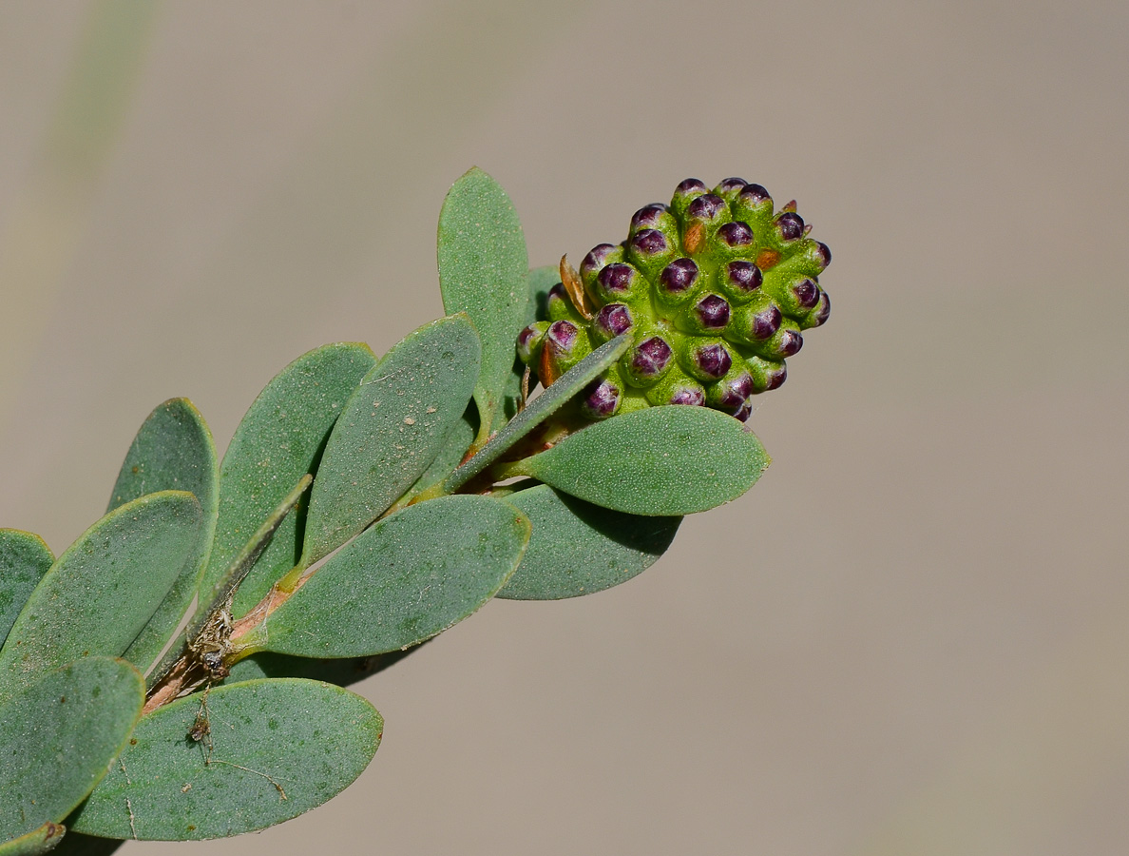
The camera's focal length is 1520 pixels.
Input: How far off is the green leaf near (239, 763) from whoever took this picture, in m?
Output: It's about 0.089 metres away.
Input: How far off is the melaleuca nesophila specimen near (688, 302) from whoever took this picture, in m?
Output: It's about 0.100 metres away.
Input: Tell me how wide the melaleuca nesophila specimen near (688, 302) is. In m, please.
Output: 0.016 metres
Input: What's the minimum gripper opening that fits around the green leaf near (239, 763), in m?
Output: It's about 0.008 metres across.
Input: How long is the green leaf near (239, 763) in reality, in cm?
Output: around 1.9 centimetres
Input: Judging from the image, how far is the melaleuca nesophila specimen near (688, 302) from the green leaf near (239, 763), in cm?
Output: About 4.0 centimetres, straight-line.
